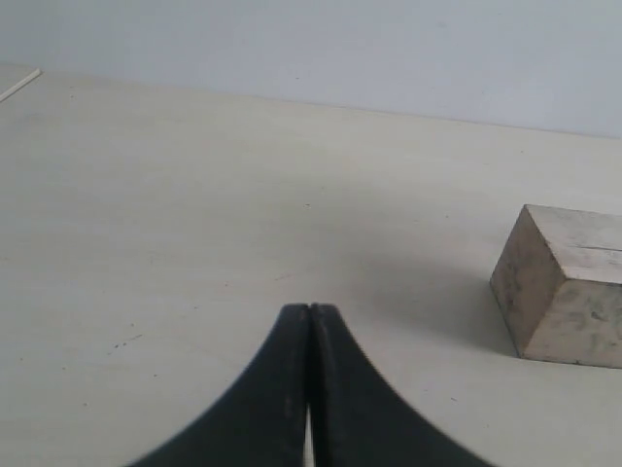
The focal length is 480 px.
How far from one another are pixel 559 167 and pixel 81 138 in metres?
0.554

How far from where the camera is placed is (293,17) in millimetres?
611

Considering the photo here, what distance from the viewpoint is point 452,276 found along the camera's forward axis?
39.3 centimetres

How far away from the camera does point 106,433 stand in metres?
0.267

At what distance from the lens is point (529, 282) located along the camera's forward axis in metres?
0.324

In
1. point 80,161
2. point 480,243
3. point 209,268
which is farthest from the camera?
point 80,161

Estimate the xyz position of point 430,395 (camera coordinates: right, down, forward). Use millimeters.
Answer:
(75, 114, 299)

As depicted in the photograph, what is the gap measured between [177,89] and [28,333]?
1.405 feet

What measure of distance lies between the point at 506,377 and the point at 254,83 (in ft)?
1.617

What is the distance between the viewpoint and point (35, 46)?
26.04 inches

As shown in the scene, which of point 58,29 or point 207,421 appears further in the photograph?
point 58,29

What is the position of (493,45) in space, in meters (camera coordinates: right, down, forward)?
(0.233, -0.211, 0.611)

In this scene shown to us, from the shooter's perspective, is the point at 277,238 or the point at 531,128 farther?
the point at 531,128

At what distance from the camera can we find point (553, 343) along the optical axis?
0.319 metres

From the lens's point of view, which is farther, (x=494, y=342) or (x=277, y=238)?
(x=277, y=238)

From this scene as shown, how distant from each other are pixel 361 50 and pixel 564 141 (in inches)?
11.79

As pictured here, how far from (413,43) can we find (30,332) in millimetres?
525

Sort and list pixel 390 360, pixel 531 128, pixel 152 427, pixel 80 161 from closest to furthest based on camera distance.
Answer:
1. pixel 152 427
2. pixel 390 360
3. pixel 80 161
4. pixel 531 128

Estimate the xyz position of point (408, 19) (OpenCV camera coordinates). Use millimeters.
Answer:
(124, -239, 600)

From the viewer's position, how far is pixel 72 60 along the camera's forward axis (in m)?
0.667

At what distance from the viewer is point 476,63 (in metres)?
0.624

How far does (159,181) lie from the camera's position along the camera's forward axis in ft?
1.556

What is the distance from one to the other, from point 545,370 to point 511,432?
6.1cm
